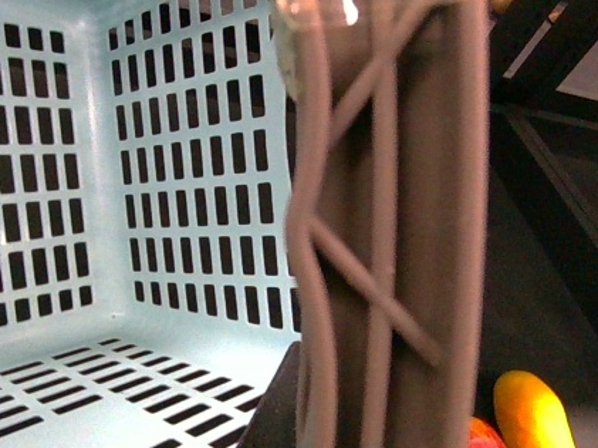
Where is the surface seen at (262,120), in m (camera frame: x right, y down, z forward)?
(-0.018, -0.050, 0.275)

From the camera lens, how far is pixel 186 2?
0.973ft

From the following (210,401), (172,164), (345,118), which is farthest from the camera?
(172,164)

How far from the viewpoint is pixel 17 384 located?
269 mm

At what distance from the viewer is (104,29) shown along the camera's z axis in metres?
0.326

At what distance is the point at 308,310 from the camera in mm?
65

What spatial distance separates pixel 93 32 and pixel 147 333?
179mm

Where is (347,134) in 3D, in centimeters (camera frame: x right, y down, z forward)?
(0.6, -1.1, 6.9)

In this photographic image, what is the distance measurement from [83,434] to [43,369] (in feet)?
0.246

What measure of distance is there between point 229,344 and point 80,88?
17.1 cm

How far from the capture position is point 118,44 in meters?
0.330

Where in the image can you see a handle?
[381,258]

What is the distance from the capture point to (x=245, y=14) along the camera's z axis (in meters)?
0.273

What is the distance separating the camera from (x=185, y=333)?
31.7 centimetres

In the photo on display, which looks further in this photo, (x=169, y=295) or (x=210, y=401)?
(x=169, y=295)

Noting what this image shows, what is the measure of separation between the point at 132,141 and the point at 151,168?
22 mm

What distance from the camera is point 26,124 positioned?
305mm

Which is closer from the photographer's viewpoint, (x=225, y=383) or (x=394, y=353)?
(x=394, y=353)
